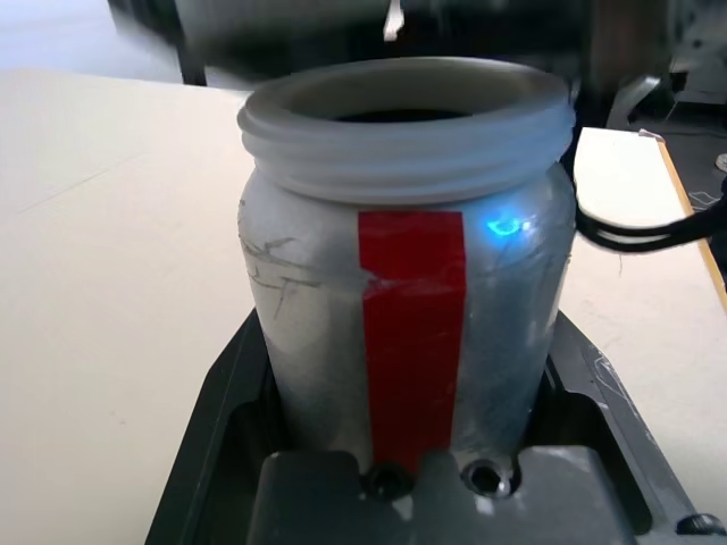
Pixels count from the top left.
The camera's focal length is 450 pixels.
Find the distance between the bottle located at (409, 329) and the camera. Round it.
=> 0.07 m, roughly.
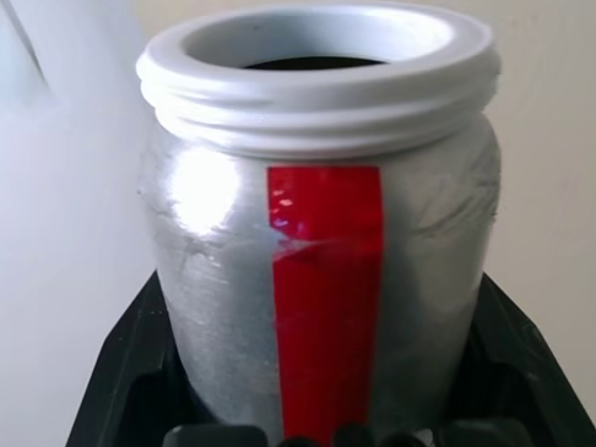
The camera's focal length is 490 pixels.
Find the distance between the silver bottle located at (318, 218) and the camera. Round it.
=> 0.06 m, roughly.
